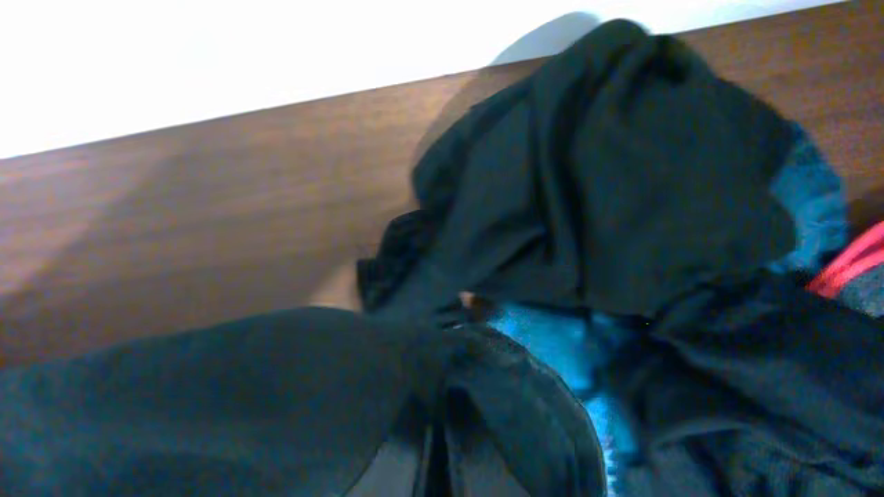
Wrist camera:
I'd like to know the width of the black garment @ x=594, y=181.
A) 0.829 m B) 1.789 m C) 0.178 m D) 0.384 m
C)

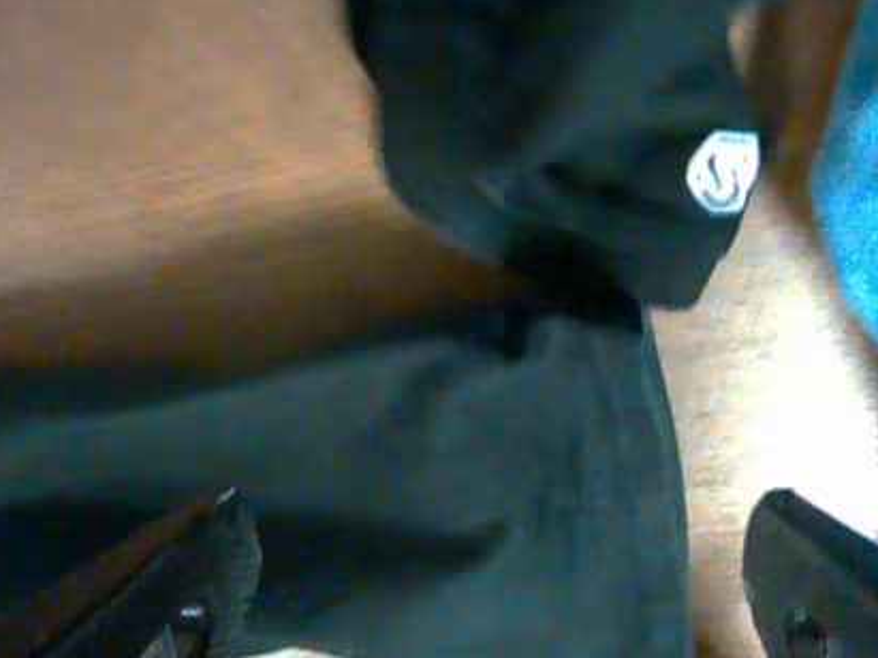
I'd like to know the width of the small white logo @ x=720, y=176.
0.017 m.

